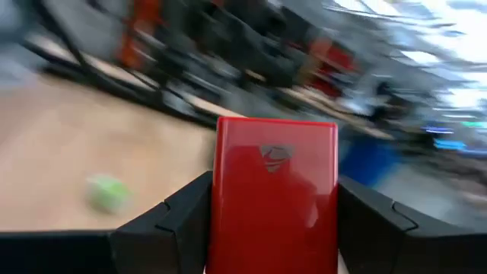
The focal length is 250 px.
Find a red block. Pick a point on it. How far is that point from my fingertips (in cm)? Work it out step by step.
Where the fingertips would meet: pixel (268, 180), depth ≈ 10.9 cm
Red block: pixel (272, 238), depth ≈ 8.1 cm
Ahead = object depth − fingertip depth = 8.1 − 10.9 = -2.8 cm
Right of the fingertips ≈ -0.1 cm
Down from the fingertips ≈ 1.5 cm
Total distance = √(ahead² + right² + down²) = √((-2.8)² + (-0.1)² + 1.5²) = 3.2 cm
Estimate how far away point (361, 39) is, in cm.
389.7
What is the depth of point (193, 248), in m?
0.072
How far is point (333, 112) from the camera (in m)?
2.573
